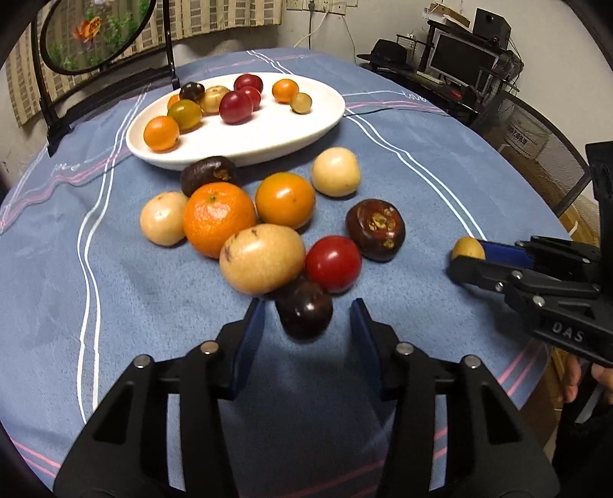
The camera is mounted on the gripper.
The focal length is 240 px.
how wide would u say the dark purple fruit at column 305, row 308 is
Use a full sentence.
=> To fit around the dark purple fruit at column 305, row 308, the fingers should spread 2.6 centimeters.
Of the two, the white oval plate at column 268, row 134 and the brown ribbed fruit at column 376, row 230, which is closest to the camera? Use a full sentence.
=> Comparing how far the white oval plate at column 268, row 134 and the brown ribbed fruit at column 376, row 230 are from the camera, the nearer is the brown ribbed fruit.
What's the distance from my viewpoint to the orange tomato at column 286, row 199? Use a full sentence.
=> The camera sees the orange tomato at column 286, row 199 at a depth of 13.8 centimeters.
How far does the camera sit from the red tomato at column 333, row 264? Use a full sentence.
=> The distance between the lens and the red tomato at column 333, row 264 is 11.6 centimeters.
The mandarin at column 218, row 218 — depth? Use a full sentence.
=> The mandarin at column 218, row 218 sits 12.1 centimeters from the camera.
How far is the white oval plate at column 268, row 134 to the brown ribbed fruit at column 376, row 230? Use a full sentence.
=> Going straight from the white oval plate at column 268, row 134 to the brown ribbed fruit at column 376, row 230 covers 15.9 centimeters.
